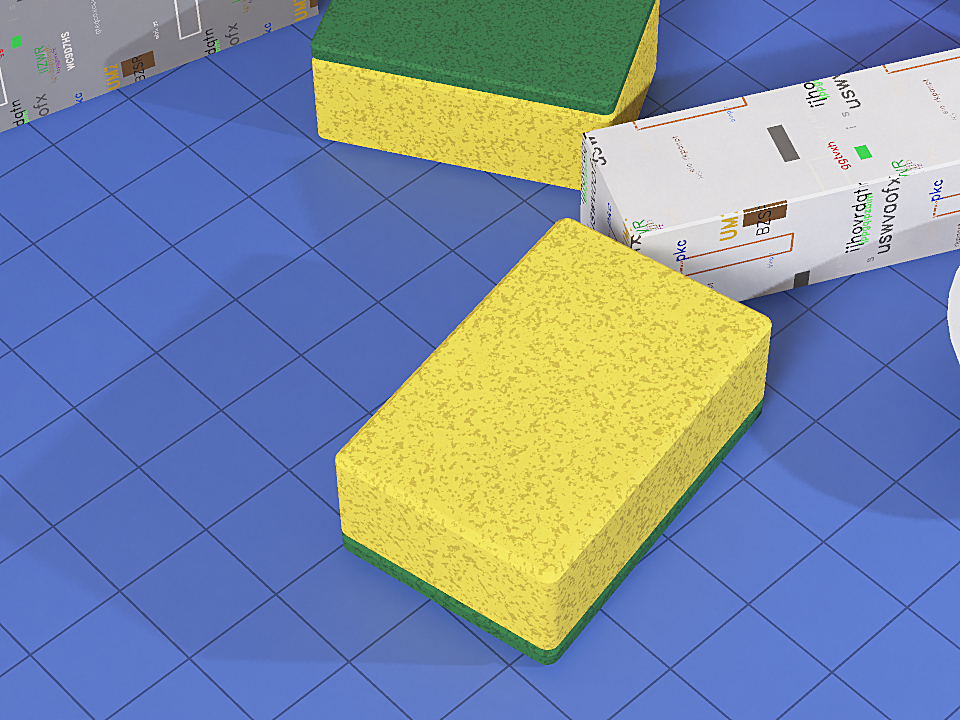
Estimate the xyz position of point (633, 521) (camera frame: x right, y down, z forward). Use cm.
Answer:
(4.0, 4.2, 66.3)

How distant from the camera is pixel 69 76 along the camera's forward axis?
2.592 ft

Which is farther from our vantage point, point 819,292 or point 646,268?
point 819,292

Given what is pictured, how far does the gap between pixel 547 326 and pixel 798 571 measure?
93 millimetres

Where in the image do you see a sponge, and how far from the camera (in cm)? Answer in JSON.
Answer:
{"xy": [553, 437], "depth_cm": 66.2}

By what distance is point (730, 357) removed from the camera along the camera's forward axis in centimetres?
67.8

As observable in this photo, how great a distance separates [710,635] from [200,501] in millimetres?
144

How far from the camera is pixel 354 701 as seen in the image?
65.7 cm

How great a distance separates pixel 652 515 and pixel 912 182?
0.426 ft

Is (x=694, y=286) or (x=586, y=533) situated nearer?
(x=586, y=533)

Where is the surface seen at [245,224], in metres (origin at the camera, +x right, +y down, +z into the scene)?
(-0.070, -0.041, 0.766)

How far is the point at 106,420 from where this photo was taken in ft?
2.356

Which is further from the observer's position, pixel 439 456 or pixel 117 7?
pixel 117 7

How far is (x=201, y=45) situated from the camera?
80.9 cm

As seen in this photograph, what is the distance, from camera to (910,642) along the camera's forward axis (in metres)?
0.666

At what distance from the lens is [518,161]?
76.9 cm

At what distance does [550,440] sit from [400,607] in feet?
0.200

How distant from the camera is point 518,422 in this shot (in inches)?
26.18
